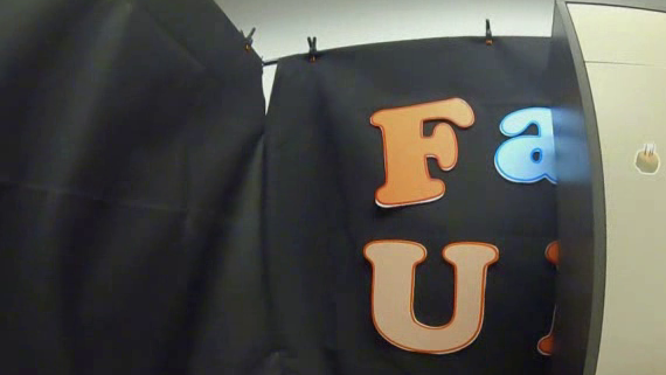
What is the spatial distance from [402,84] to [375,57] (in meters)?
0.146

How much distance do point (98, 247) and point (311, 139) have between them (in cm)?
63.6

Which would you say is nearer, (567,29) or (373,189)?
(567,29)

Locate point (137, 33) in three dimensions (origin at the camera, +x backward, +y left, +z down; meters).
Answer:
(-0.604, 0.393, -0.350)

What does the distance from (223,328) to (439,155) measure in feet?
2.226

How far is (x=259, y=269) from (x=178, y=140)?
1.321 ft

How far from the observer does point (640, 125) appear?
1.224 ft

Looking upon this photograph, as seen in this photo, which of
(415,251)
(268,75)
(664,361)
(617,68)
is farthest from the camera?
(268,75)

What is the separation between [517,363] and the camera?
0.683 metres

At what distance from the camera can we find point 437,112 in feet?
2.994

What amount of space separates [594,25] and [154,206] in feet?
2.744

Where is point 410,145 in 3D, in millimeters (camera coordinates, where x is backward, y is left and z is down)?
(-911, -190, -121)

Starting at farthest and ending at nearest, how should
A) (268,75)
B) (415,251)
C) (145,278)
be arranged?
(268,75), (415,251), (145,278)

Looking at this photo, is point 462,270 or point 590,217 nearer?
point 590,217

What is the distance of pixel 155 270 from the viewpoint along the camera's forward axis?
0.622 metres

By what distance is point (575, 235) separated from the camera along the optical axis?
19.77 inches

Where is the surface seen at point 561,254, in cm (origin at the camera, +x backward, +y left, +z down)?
(-63.1, -45.2, 14.2)

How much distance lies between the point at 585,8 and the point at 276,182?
834 millimetres

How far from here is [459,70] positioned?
940 millimetres

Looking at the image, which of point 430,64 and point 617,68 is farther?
point 430,64

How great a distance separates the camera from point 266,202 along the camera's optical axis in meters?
0.966

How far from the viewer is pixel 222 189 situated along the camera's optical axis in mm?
845

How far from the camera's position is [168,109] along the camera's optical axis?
707 mm
